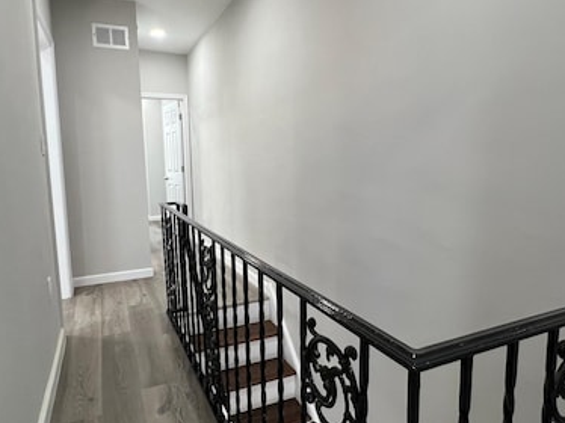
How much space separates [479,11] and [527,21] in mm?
212

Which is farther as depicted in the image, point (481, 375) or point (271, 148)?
point (271, 148)

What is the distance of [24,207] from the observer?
6.09ft

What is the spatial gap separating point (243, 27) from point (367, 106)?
6.58 feet

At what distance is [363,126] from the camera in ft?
7.24

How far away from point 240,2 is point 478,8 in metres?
2.65

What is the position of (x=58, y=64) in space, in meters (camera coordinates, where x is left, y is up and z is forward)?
(2.10, 1.37, 3.75)

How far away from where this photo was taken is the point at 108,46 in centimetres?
391

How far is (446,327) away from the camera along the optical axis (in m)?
1.79

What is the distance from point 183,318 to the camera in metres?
2.76

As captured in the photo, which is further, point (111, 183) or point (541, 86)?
point (111, 183)

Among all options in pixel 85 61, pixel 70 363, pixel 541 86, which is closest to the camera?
pixel 541 86

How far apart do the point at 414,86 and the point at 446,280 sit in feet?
2.86

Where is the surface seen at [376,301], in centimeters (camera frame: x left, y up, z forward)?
(-51, -49, 221)

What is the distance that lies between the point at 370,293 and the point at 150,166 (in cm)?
697

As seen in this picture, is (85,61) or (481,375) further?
(85,61)

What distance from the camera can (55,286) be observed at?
271 centimetres

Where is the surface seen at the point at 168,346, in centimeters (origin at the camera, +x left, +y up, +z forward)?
(80, -95, 282)

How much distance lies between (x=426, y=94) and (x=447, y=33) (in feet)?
0.81

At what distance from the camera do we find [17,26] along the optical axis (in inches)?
79.1

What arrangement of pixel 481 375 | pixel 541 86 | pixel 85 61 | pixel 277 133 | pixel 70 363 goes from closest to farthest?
pixel 541 86 → pixel 481 375 → pixel 70 363 → pixel 277 133 → pixel 85 61

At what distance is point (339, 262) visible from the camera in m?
2.51

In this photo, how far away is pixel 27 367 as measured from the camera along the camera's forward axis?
1.70 meters
